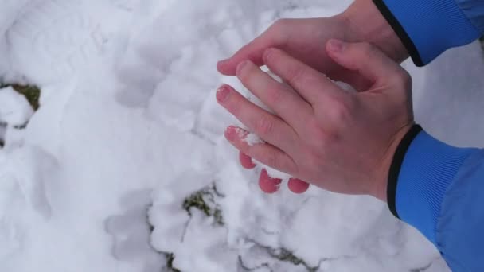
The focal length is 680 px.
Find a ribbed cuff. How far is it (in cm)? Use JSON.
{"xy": [426, 180], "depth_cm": 64.2}
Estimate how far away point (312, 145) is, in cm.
65.2
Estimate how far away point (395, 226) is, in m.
0.788
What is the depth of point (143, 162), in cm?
76.9
